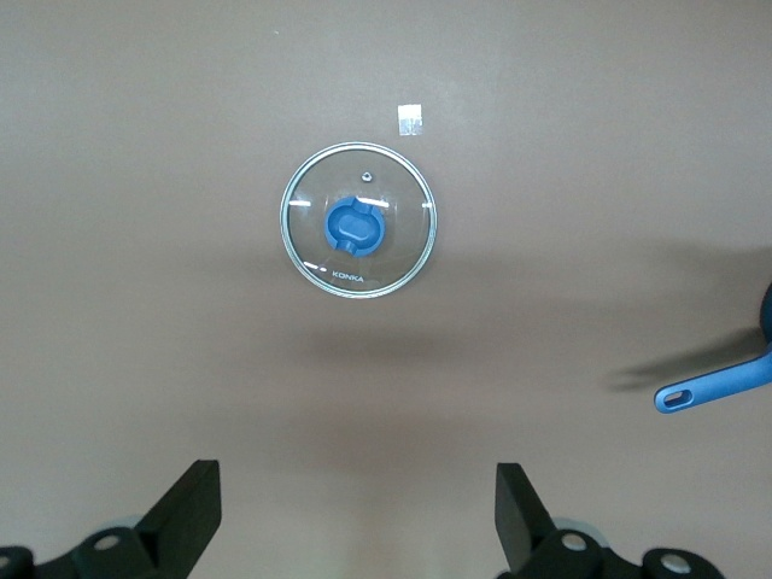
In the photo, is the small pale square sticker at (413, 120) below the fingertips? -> no
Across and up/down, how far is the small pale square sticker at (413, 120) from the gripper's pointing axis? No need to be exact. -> 3cm right, 22cm up
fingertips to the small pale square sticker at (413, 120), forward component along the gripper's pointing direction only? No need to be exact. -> 34cm
